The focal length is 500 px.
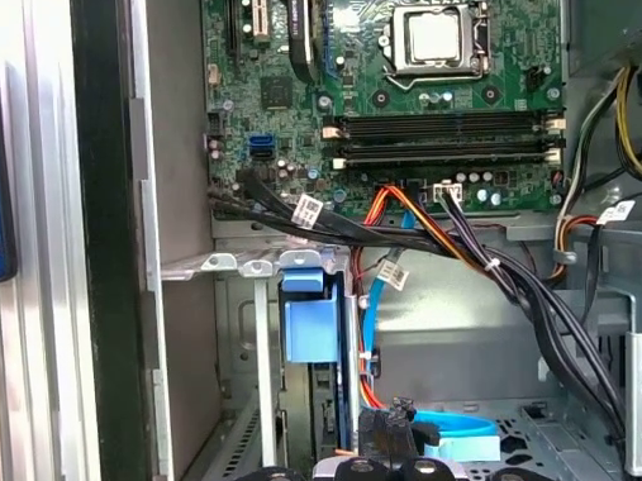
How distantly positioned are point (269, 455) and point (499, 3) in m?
0.312

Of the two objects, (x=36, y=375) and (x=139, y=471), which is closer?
(x=139, y=471)

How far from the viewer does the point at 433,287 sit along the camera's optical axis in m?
0.362

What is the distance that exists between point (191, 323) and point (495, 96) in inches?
9.77

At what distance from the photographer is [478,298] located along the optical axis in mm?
361

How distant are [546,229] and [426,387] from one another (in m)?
0.144

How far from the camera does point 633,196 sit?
1.083 ft

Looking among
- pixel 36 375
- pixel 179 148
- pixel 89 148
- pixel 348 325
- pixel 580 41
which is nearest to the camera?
pixel 89 148

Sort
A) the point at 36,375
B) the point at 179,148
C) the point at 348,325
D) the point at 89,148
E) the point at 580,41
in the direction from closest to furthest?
the point at 89,148
the point at 348,325
the point at 179,148
the point at 580,41
the point at 36,375

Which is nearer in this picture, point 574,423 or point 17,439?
point 574,423

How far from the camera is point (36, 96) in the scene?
1.230 ft

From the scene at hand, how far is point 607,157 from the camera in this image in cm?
33.8

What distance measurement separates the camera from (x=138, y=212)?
0.655 ft

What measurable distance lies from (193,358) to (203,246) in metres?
0.073

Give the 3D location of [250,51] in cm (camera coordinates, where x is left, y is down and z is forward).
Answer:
(4.7, -12.8, 33.9)

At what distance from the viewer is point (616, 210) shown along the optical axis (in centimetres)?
26.7

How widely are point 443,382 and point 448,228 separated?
0.378 ft

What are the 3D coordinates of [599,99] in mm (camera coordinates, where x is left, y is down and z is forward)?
(-196, -99, 336)

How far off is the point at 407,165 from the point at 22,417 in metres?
0.344

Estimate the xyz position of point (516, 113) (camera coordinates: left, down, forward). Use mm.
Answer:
(-131, -86, 327)

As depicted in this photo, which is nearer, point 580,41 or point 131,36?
point 131,36

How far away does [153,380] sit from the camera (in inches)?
8.10

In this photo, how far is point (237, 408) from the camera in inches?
14.77
